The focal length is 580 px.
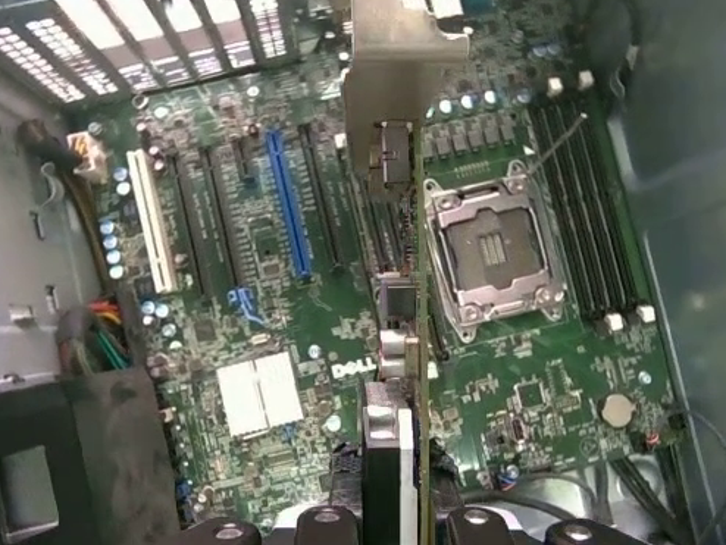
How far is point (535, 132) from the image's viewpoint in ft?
1.201

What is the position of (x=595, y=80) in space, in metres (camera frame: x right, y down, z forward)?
(0.148, -0.122, 0.370)

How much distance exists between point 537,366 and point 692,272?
0.333 ft

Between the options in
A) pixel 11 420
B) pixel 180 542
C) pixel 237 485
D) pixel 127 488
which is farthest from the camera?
pixel 237 485

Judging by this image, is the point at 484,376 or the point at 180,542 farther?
the point at 484,376

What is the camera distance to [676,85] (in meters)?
0.296

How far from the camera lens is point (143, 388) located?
0.307m

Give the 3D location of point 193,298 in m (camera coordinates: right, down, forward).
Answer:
(-0.103, 0.016, 0.350)

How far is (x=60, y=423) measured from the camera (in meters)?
0.225

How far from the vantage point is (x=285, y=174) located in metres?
0.352

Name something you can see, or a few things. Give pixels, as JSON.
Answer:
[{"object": "gpu", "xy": [394, 282]}]

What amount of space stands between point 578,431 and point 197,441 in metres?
0.232

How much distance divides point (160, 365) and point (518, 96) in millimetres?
273

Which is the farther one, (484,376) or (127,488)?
(484,376)

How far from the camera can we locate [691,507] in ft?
1.180

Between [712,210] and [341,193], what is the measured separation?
0.201 metres

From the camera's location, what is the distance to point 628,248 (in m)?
0.362

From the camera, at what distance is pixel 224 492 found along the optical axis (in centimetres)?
34.0
